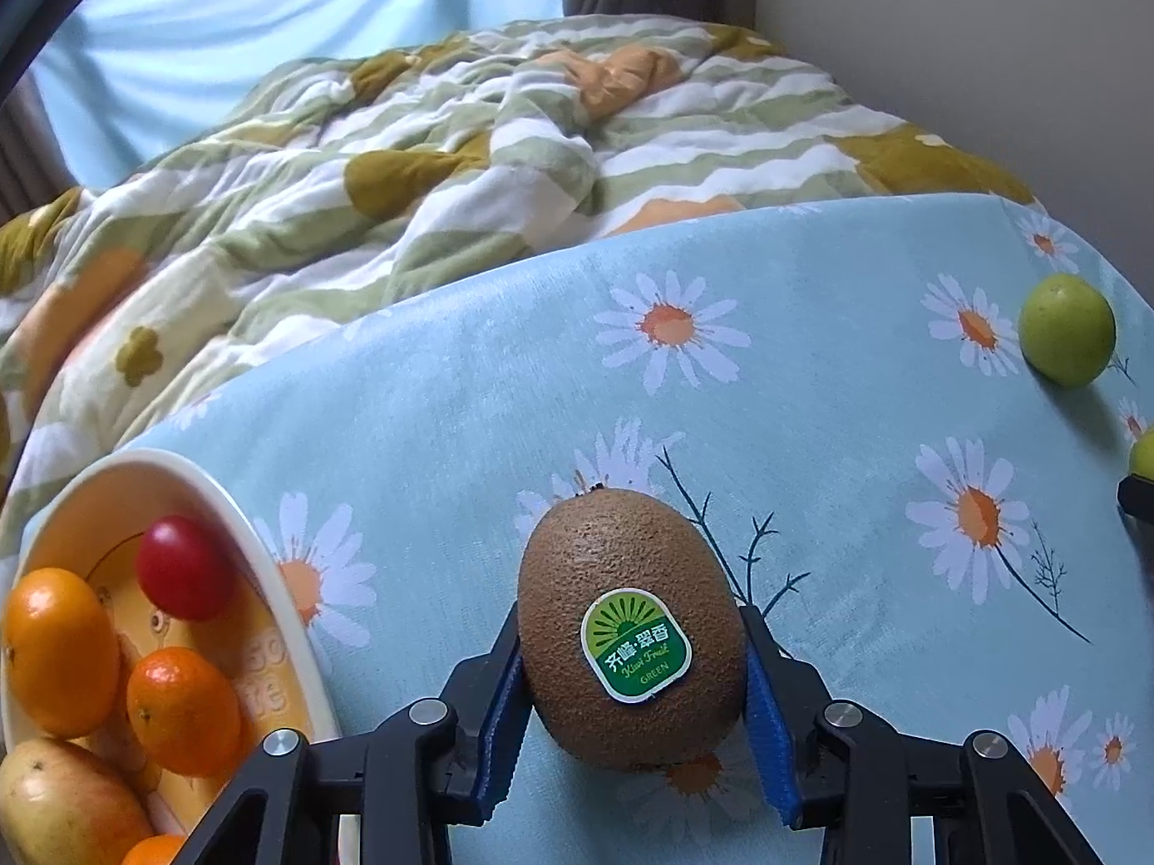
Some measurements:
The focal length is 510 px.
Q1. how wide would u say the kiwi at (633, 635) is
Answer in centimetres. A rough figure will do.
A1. The kiwi at (633, 635): about 4 centimetres.

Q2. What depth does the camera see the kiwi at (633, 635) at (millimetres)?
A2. The kiwi at (633, 635) sits about 91 millimetres away.

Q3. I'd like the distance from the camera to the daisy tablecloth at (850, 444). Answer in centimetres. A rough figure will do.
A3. It's 16 centimetres away.

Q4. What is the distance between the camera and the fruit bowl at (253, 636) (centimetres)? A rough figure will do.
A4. Around 12 centimetres.

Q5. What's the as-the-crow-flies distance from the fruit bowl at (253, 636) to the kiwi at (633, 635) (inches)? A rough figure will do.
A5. My estimate is 5 inches.

